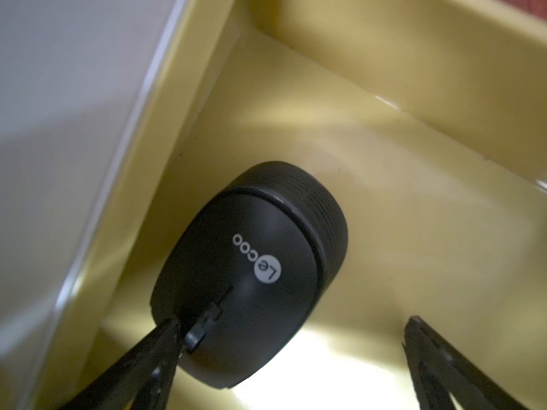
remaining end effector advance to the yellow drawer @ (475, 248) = 0.019 m
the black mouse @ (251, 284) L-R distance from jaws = 0.018 m left
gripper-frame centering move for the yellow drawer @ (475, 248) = 0.077 m right and 0.026 m up
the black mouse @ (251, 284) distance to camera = 0.089 m
